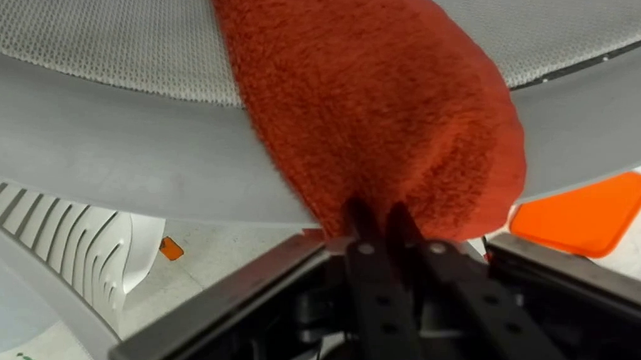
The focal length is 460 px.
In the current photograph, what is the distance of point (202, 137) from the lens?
17.0 cm

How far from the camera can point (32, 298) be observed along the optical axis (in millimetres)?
714

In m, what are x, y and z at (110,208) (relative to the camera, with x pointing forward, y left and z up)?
(0.158, 0.073, -0.010)

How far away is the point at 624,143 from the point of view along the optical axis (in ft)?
0.644

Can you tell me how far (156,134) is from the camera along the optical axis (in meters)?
0.165

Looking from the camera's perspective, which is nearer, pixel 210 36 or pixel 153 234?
pixel 210 36

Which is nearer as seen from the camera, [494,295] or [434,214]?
[494,295]

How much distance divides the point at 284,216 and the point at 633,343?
0.108 metres

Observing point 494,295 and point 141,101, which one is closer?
point 494,295

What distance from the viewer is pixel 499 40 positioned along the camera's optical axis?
222 millimetres

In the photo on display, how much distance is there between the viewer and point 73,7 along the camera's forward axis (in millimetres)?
180

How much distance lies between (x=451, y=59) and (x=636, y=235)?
161.2 cm

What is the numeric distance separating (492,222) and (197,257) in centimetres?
115.3

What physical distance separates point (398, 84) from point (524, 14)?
0.102 m

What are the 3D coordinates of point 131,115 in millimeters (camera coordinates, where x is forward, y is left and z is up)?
(165, 69, 23)

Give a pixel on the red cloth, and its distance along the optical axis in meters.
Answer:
(362, 82), 0.174 meters

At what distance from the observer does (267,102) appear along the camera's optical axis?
176mm

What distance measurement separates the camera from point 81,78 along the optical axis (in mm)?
165
